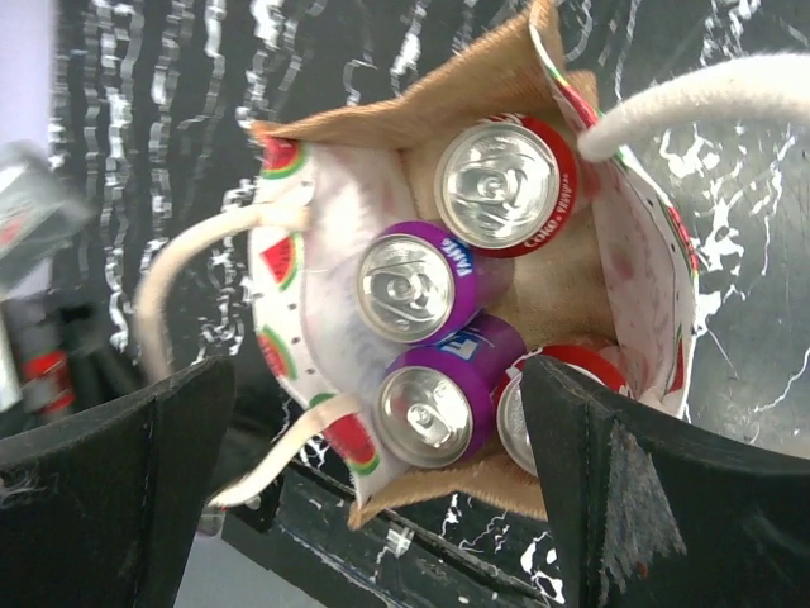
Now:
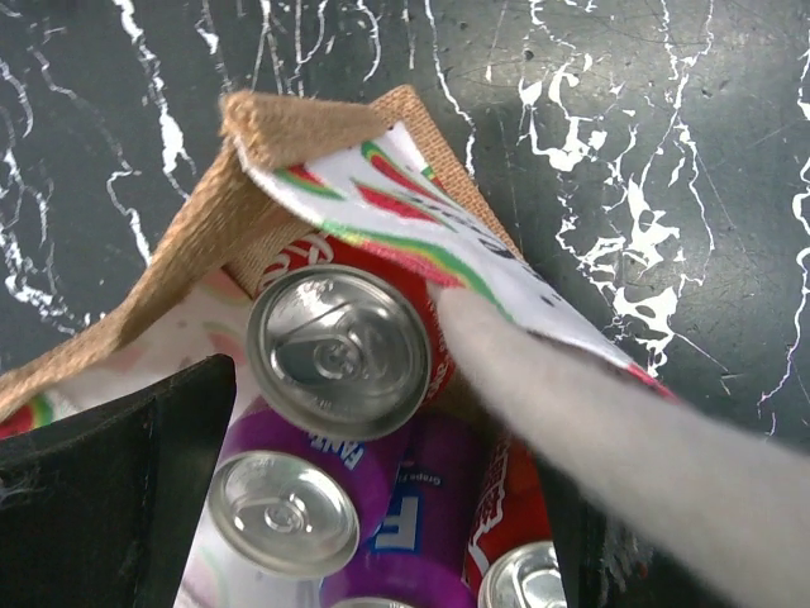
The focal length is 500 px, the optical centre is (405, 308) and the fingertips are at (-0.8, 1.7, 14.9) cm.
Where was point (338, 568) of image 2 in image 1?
[418, 340]
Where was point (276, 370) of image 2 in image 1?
[450, 186]
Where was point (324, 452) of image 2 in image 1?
[449, 257]
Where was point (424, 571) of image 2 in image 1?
[469, 375]
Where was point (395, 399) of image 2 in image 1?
[517, 228]
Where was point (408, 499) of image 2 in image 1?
[470, 341]
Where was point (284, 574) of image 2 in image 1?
[379, 331]
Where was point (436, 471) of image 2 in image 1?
[492, 341]
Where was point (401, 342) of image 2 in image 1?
[540, 192]
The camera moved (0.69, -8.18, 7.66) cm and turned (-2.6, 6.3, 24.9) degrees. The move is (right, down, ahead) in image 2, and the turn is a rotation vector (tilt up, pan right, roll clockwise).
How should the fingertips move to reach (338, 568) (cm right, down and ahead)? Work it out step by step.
Match in image 1: (418, 340)
Lens distortion: small
With the camera's turn undone = (418, 340) rotated by (2.6, -6.3, -24.9) degrees = (372, 321)
Parallax in y = 321 - 568 = -247 px
Pixels from centre = 321 - 308 = 13 px
Depth = (focal length * move down - pixels from centre * move ahead) / parallax = (500 * (-8.18) - 13 * 7.66) / (-247) = (-4090 - 99.58) / (-247) = -4189.58 / (-247) = 17.0 cm
Right of the camera = (x - centre x) * depth / focal length = (338 - 405) * 17.0 / 500 = -2.3 cm
Down from the camera = (y - centre y) * depth / focal length = (568 - 308) * 17.0 / 500 = 8.8 cm
Offset = (right, down, depth) - fingertips = (-2.3, 8.8, 17.0) - (-0.8, 1.7, 14.9) = (-1.5, 7.1, 2.1) cm
Between the fingers? no
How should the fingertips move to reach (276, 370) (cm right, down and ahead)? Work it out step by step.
Match in image 1: (450, 186)
Lens distortion: small
With the camera's turn undone = (450, 186) rotated by (2.6, -6.3, -24.9) degrees = (336, 166)
Parallax in y = 166 - 370 = -204 px
Pixels from centre = 166 - 308 = -142 px
Depth = (focal length * move down - pixels from centre * move ahead) / parallax = (500 * (-8.18) - (-142) * 7.66) / (-204) = (-4090 - (-1087.72)) / (-204) = -3002.28 / (-204) = 14.7 cm
Right of the camera = (x - centre x) * depth / focal length = (276 - 405) * 14.7 / 500 = -3.8 cm
Down from the camera = (y - centre y) * depth / focal length = (370 - 308) * 14.7 / 500 = 1.8 cm
Offset = (right, down, depth) - fingertips = (-3.8, 1.8, 14.7) - (-0.8, 1.7, 14.9) = (-3.0, 0.1, -0.2) cm
Between the fingers? maybe
